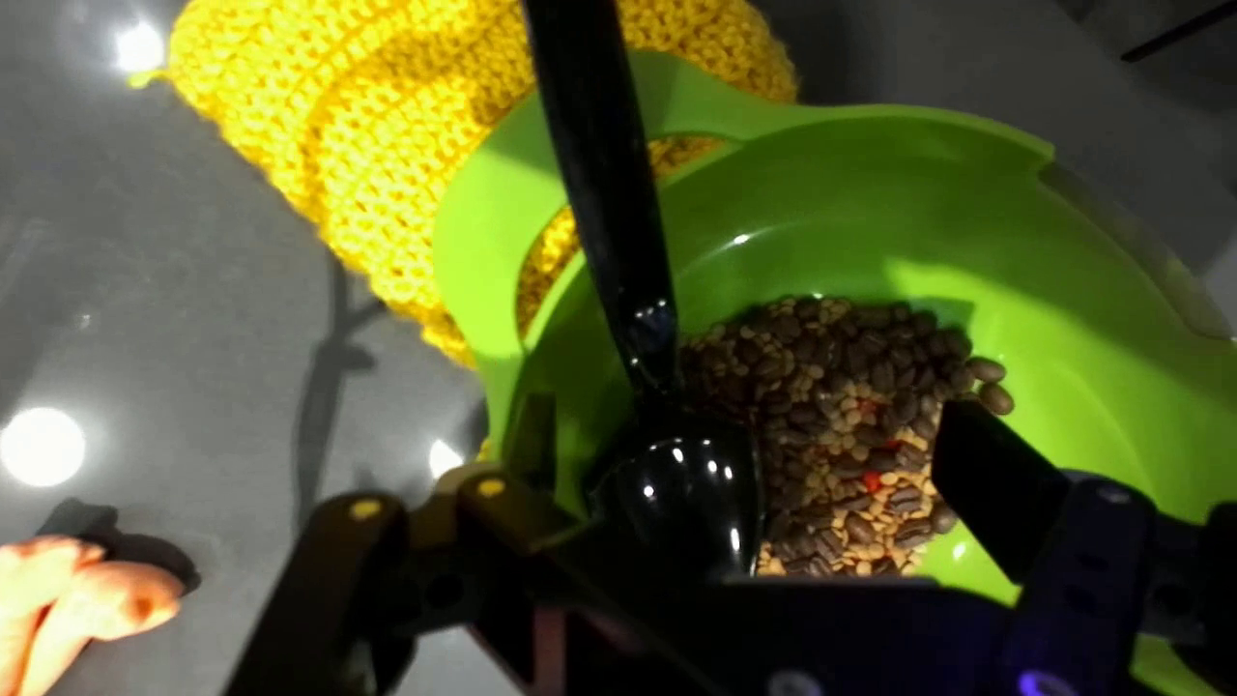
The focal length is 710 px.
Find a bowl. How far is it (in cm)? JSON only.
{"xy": [870, 204], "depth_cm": 20.6}
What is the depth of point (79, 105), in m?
0.265
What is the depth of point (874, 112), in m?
0.167
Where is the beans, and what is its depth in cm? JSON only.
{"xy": [875, 371], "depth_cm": 23.9}
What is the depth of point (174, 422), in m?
0.270
